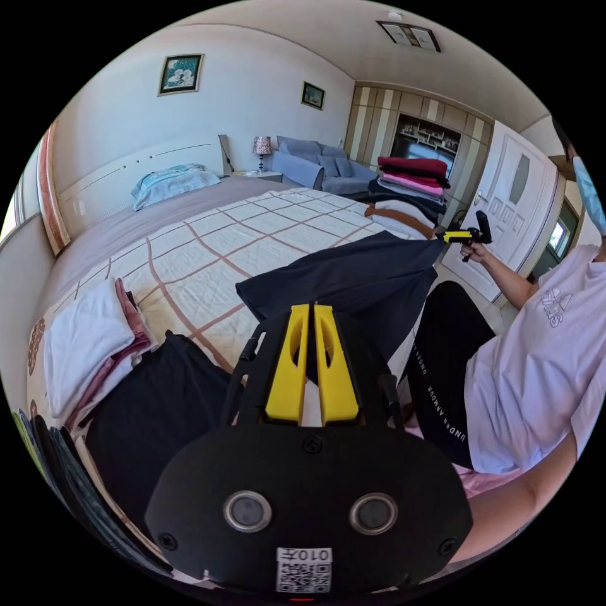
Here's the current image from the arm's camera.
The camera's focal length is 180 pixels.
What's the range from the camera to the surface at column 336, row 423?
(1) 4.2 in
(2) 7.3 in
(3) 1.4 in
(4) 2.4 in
(4) 2.4 in
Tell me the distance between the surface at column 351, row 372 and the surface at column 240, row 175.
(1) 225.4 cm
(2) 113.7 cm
(1) 225.4 cm
